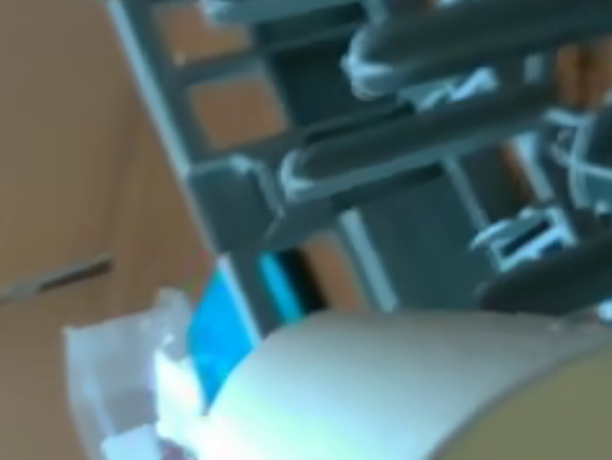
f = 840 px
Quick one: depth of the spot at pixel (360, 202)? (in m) ~0.274 metres
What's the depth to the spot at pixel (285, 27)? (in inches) ~11.4 inches
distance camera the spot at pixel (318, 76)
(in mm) ~291 millimetres
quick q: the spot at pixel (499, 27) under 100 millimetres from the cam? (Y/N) N
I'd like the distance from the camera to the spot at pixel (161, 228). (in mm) ~720 millimetres
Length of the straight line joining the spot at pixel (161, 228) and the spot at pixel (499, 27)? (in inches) ~22.3 inches
